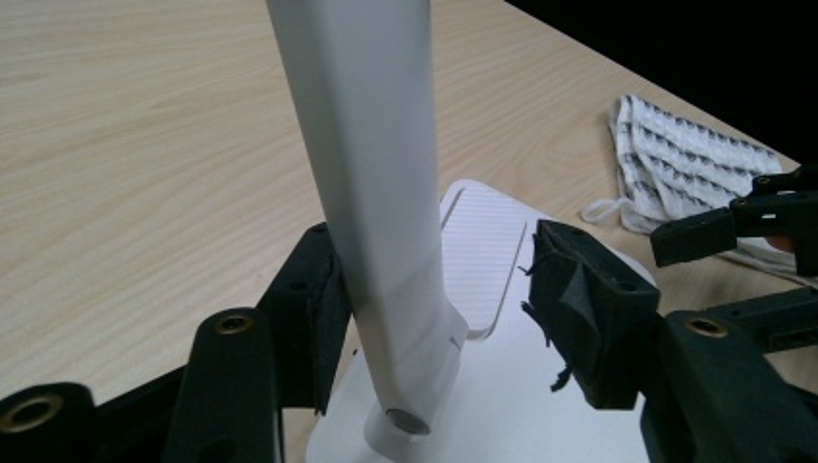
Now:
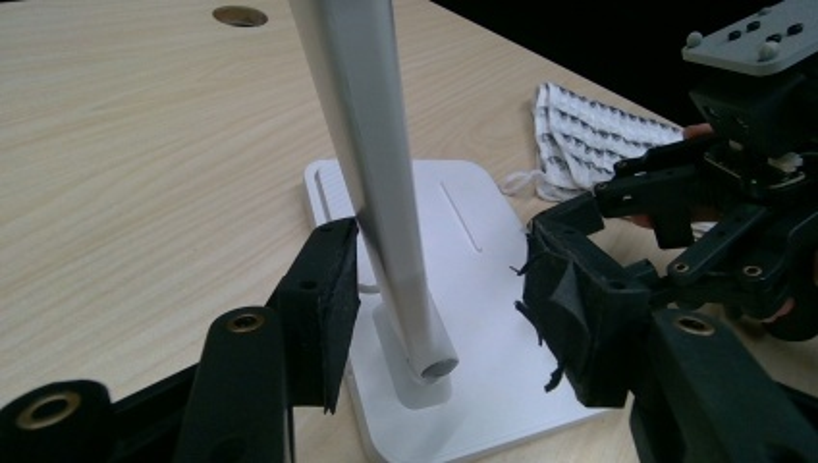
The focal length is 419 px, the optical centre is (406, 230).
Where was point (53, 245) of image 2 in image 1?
[109, 264]
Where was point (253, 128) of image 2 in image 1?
hidden
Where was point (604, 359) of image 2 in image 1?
on the gripper
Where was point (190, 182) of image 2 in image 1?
[251, 194]
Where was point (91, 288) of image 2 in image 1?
[149, 317]
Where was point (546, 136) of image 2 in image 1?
[630, 156]
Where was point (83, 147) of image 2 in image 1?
[141, 150]
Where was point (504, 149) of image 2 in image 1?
[582, 168]
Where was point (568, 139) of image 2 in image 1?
[655, 162]
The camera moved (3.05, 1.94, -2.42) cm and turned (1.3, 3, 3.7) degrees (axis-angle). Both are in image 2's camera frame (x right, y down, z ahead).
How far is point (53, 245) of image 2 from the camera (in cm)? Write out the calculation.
In image 1: (109, 264)
Lens distortion: small
Corrected for the turn = (109, 264) rotated by (-1.3, -3, -3.7) degrees = (77, 296)
Parallax in y = 296 - 245 = 51 px
Pixels from centre = 296 - 230 = 66 px
Depth = (focal length * move down - pixels from centre * move ahead) / parallax = (419 * 1.94 - 66 * (-2.42)) / 51 = (812.86 - (-159.72)) / 51 = 972.58 / 51 = 19.1 cm
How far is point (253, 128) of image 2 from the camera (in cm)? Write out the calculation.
In image 1: hidden, so can't triangulate
Depth by eye ≈ 28.4 cm
